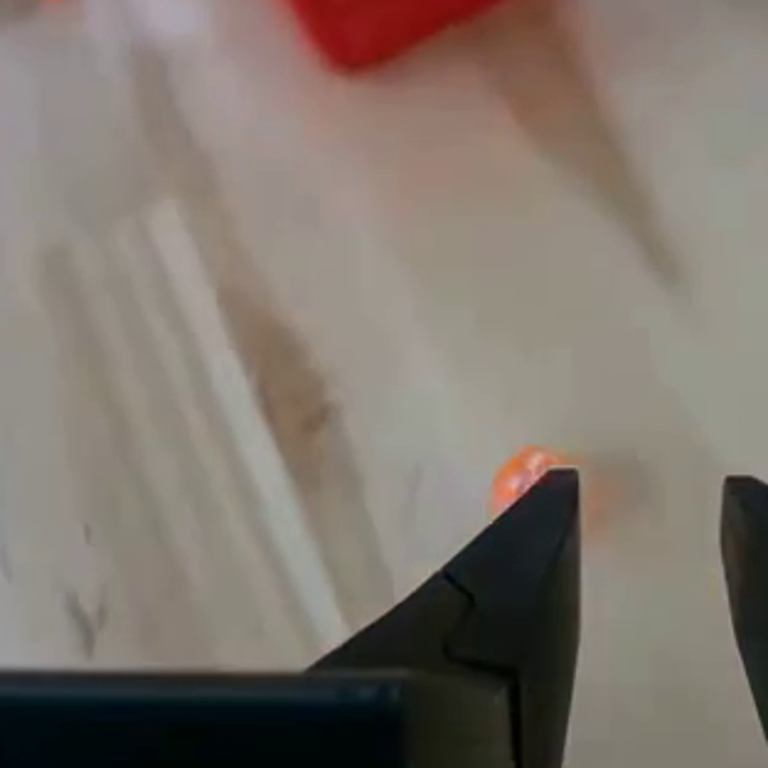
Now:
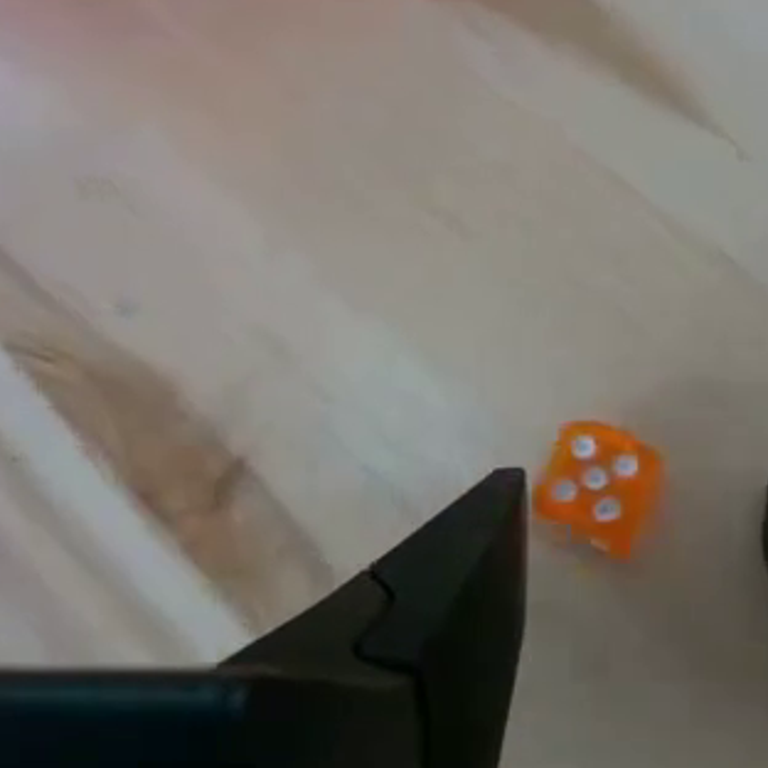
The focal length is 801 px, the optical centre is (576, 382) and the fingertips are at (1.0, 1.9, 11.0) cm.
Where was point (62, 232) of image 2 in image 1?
[274, 235]
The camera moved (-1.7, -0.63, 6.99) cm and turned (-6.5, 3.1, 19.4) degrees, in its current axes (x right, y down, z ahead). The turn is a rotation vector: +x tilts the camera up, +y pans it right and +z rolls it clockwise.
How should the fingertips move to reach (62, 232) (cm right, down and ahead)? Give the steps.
Same point in image 1: (274, 235)
Lens distortion: small
Corrected for the turn = (274, 235) rotated by (6.5, -3.1, -19.4) degrees = (168, 258)
Disparity in x = 168 - 62 = 106 px
Pixels from centre = 168 - 576 = -408 px
Depth = (focal length · move right - pixels from centre · move ahead) / disparity = (801 · (-1.7) - (-408) · 6.99) / 106 = (-1361.7 - (-2851.92)) / 106 = 1490.22 / 106 = 14.1 cm
Right of the camera ≈ -9.2 cm
Down from the camera ≈ -2.7 cm
Offset = (right, down, depth) - fingertips = (-9.2, -2.7, 14.1) - (1.0, 1.9, 11.0) = (-10.2, -4.6, 3.1) cm
Between the fingers? no
